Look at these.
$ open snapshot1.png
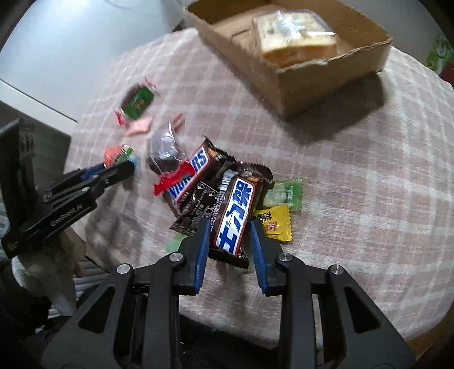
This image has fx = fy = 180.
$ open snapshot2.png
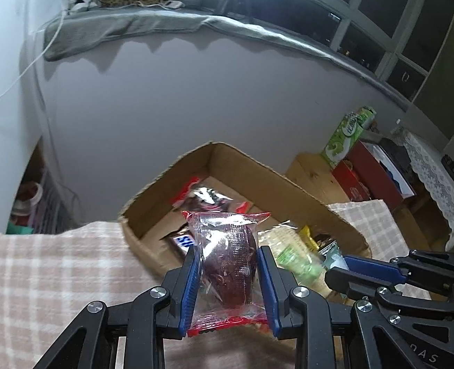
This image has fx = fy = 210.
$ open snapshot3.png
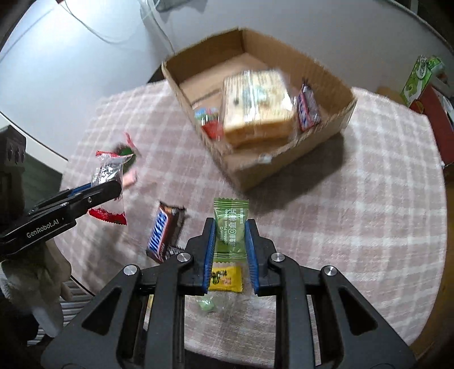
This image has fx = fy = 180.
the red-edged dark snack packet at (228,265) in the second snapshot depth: 103 mm
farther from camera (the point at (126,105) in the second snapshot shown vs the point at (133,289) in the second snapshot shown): The point at (126,105) in the second snapshot shown
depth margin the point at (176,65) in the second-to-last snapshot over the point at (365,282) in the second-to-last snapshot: 371 mm
